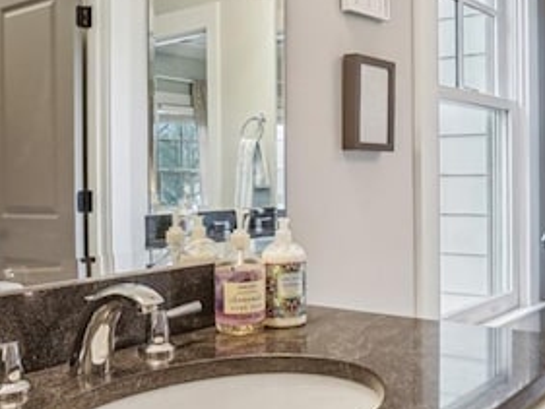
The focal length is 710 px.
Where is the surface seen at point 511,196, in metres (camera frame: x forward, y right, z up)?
(2.21, 0.77, 0.02)

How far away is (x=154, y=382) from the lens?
0.95 m

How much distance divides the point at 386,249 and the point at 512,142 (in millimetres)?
860

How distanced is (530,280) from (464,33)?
0.83m

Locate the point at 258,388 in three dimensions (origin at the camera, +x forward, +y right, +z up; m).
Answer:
(1.00, -0.01, -0.25)

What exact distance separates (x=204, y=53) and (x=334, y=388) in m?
0.66

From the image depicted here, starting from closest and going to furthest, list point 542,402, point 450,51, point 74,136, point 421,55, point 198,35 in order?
point 542,402 → point 74,136 → point 198,35 → point 421,55 → point 450,51

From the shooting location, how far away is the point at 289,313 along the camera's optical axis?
119cm

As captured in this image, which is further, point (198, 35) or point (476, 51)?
point (476, 51)

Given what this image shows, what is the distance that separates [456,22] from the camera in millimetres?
2072

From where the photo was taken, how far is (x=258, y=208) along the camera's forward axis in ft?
4.49

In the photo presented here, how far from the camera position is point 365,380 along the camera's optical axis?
925mm

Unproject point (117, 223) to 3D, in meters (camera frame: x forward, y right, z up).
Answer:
(1.15, -0.23, -0.03)

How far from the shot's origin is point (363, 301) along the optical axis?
153 cm

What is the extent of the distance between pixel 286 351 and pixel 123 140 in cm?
42

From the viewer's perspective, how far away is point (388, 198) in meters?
1.60

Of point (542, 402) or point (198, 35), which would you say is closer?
point (542, 402)

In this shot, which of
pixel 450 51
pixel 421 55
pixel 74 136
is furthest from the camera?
pixel 450 51

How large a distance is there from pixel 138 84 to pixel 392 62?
638mm

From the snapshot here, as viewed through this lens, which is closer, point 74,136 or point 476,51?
point 74,136

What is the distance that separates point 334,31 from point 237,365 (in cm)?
76

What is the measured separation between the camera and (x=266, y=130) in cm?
137

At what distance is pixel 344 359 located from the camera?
3.19 feet
